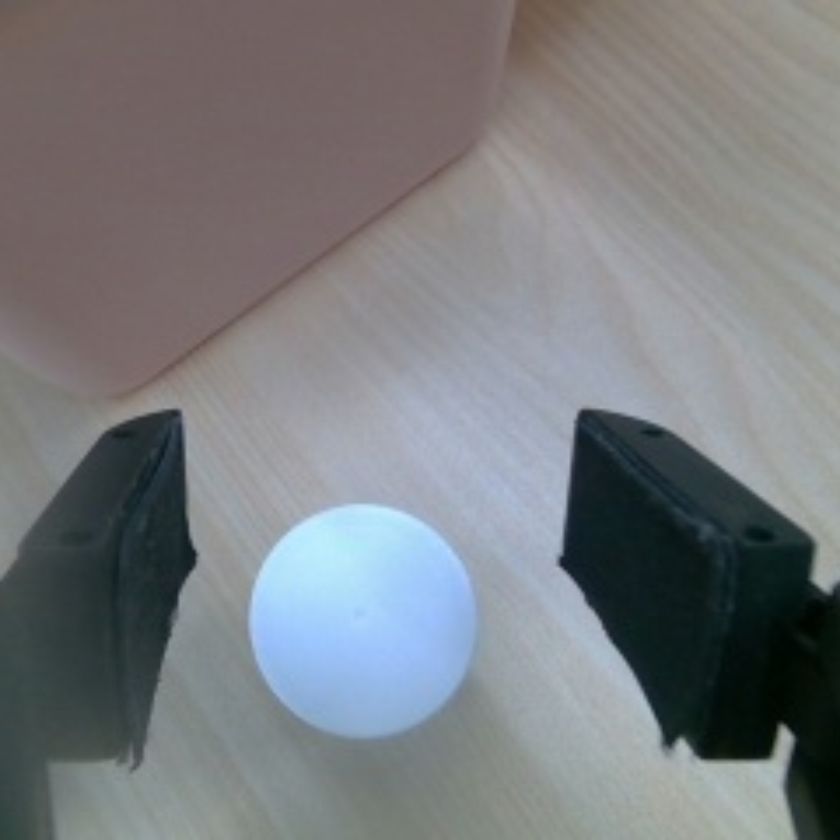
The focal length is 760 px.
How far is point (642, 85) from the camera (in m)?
0.21
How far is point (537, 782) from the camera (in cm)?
17.2
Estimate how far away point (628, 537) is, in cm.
8.5
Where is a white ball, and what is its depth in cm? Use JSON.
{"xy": [358, 603], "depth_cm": 13.4}
